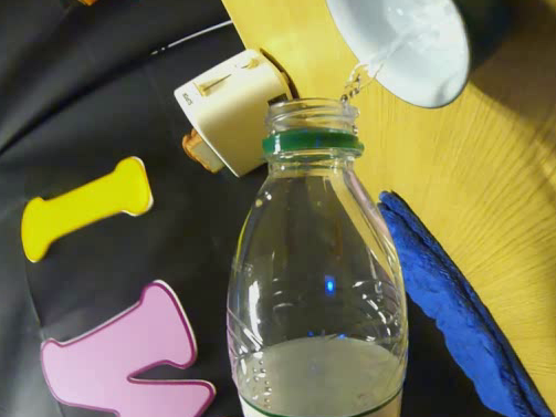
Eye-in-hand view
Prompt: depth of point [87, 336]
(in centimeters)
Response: 49.5

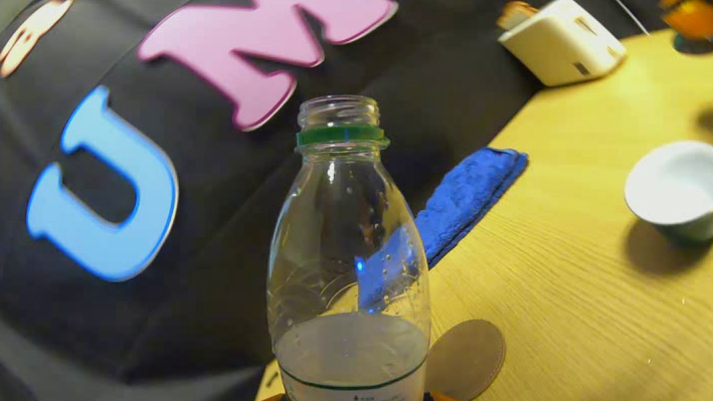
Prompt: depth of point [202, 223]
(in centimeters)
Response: 49.0

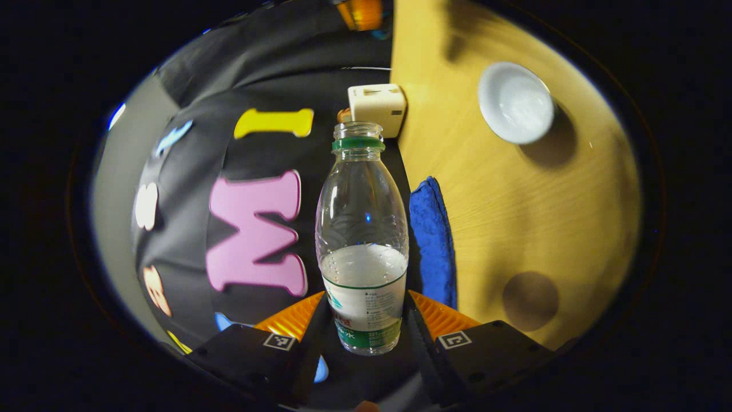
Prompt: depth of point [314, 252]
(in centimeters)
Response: 43.3

